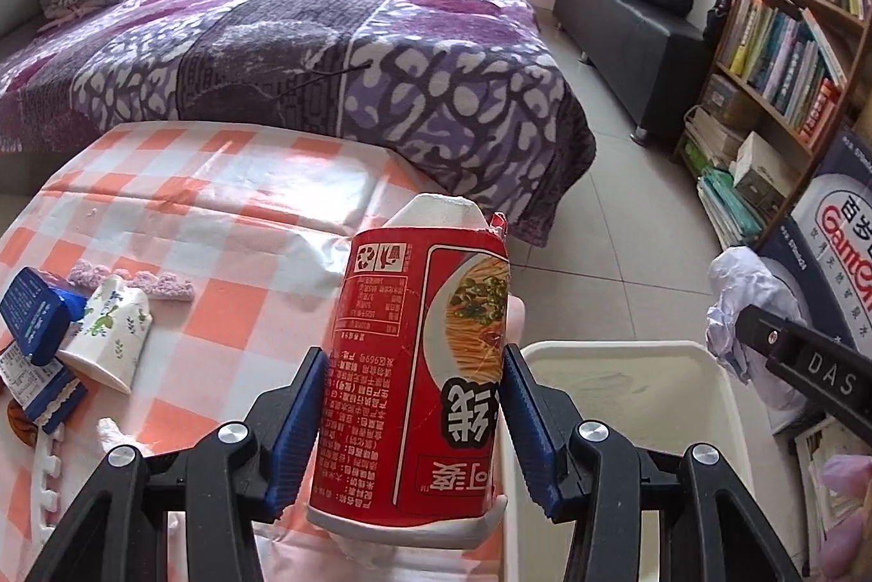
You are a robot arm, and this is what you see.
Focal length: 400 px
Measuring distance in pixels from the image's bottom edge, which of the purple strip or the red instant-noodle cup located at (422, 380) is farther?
the purple strip
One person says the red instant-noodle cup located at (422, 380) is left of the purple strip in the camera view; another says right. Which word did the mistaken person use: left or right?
left
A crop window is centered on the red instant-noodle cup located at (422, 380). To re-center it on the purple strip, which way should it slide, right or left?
left
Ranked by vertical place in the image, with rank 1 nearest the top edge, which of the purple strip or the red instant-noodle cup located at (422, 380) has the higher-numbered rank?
the red instant-noodle cup
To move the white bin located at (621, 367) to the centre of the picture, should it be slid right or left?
left
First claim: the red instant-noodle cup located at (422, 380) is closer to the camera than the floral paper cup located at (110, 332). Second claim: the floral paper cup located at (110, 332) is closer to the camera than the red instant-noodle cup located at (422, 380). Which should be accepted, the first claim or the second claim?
the first claim
